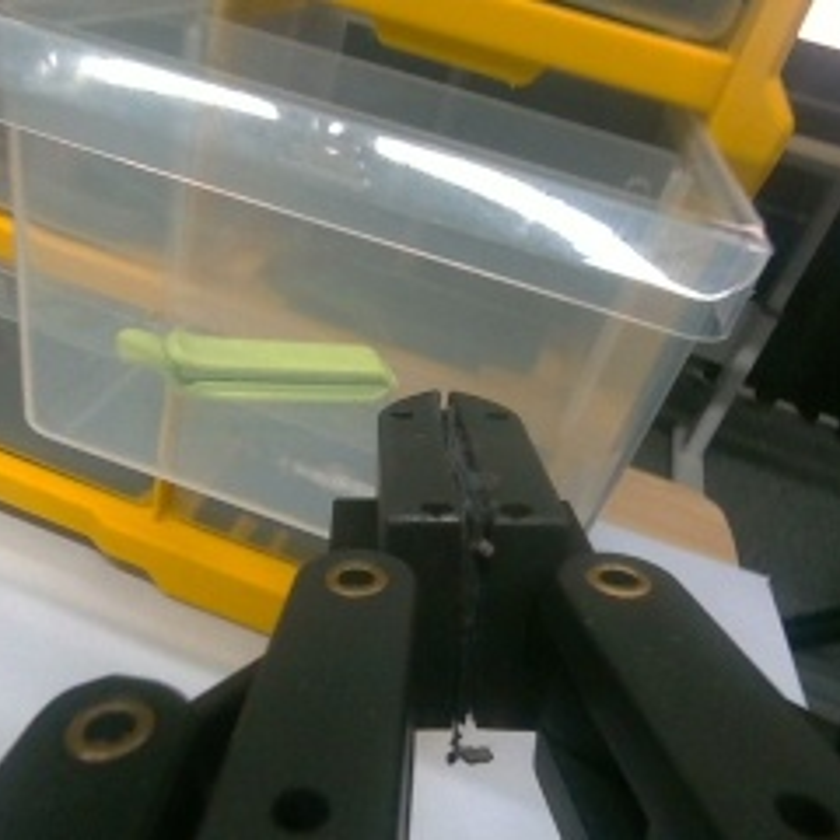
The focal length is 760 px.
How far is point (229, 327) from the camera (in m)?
0.140
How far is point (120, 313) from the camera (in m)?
0.141
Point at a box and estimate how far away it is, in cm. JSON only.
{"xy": [239, 166], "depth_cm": 10.8}
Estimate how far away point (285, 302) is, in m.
0.136
